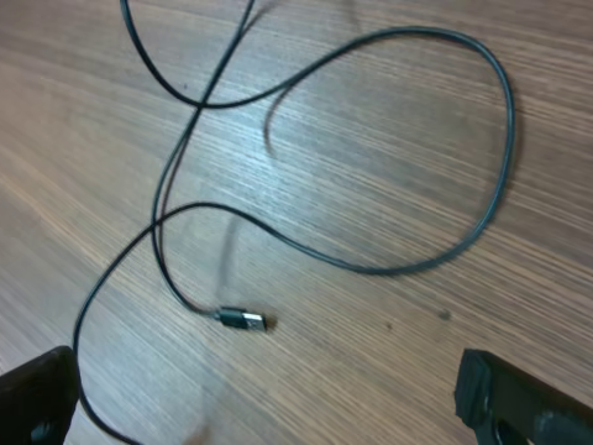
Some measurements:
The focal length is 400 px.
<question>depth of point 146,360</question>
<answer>~10.7 inches</answer>
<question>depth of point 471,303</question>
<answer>~8.0 inches</answer>
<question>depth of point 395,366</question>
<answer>~8.4 inches</answer>
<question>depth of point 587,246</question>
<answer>~7.4 inches</answer>
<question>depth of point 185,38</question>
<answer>~11.6 inches</answer>
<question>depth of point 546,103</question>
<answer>~7.9 inches</answer>
